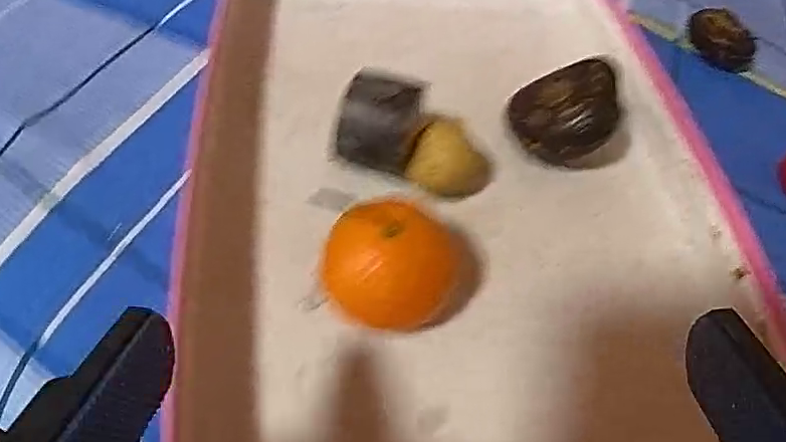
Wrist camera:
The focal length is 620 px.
Where would you grab the dark wrinkled fruit at 564,116, its right or left side, to pull it in toward the middle of the image?
left
Suppose the dark wrinkled fruit at 564,116 gets flicked horizontally so it crosses the whole picture before leaving. Does it go left or right?
left
